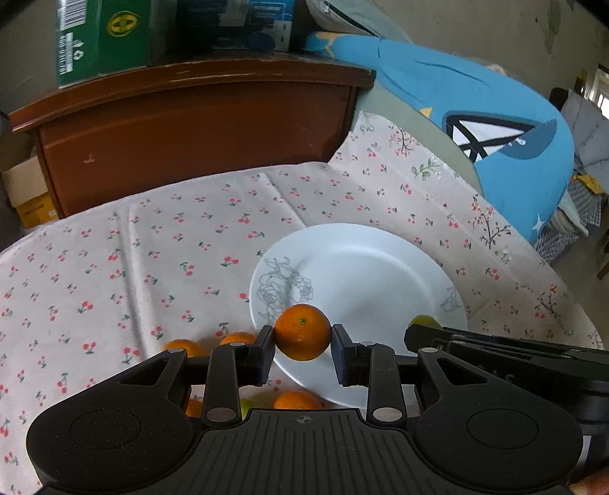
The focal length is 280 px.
point 363,187 vs point 459,438, which is further away
Point 363,187, I'd say.
Give the depth of point 380,179 relative to the camera. No need to be exact.
39 centimeters, roughly.
Estimate depth: point 297,18. No need to be exact.
Looks like 41 centimeters.
Which one is deeper in the image, point 306,166 or point 355,398?
point 306,166
how far away is point 142,318 from the camera in this shot
No need to be exact.
21 centimeters from the camera.
